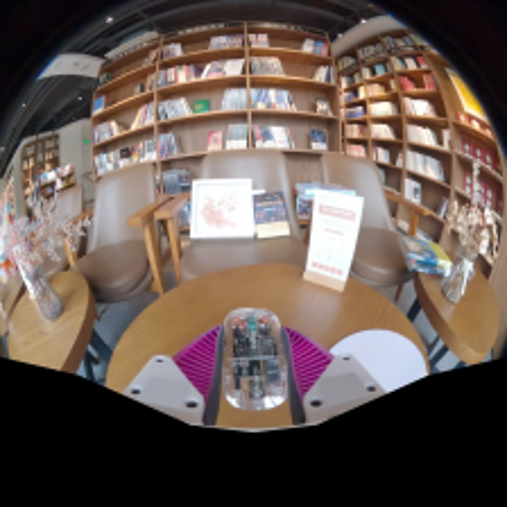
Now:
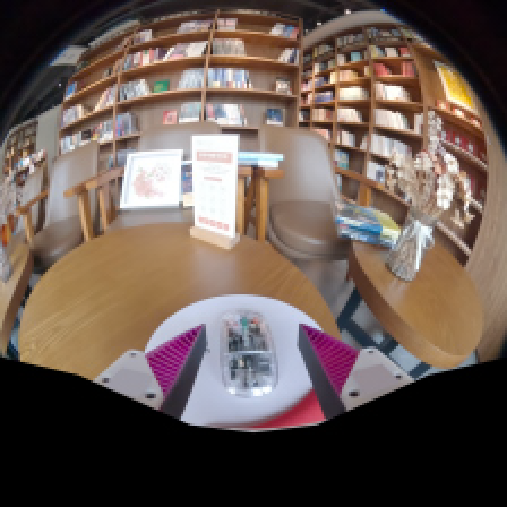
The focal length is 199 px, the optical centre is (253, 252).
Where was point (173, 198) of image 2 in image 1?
[246, 228]
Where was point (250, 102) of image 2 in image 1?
[292, 123]
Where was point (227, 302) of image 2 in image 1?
[360, 337]
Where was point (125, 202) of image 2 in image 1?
[195, 232]
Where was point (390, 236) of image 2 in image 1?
[443, 266]
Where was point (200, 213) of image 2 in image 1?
[314, 259]
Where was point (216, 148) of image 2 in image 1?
[340, 205]
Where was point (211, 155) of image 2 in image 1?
[335, 210]
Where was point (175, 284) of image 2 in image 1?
[314, 327]
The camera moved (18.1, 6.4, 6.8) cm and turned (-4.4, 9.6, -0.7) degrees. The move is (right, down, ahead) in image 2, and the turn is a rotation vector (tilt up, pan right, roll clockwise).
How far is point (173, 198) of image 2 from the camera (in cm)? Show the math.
Match in image 1: (246, 228)
Lens distortion: too large to triangulate
Depth: about 82.0 cm
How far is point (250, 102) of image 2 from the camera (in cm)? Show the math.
Match in image 1: (292, 123)
Lens distortion: too large to triangulate
Depth: about 160.6 cm
